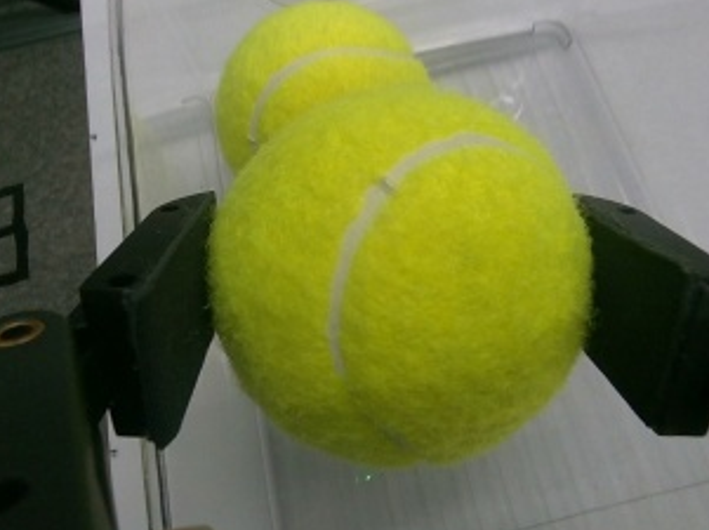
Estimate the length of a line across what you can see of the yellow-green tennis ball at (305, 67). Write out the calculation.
Physical size ≈ 5.3 cm
Edge pixels: (218, 108), (393, 27)
Size in pixels = √((393 - 218)² + (108 - 27)²) = 193 px
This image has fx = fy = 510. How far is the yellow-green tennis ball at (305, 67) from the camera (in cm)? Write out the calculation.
Depth = focal length · physical size / size in pixels = 510 · 5.3 / 193 = 14.0 cm
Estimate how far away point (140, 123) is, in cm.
20.7
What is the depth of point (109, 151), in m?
0.20
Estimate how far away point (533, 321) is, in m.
0.08
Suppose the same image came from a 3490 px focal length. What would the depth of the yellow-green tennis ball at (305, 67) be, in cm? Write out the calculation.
Depth = focal length · physical size / size in pixels = 3490 · 5.3 / 193 = 95.8 cm
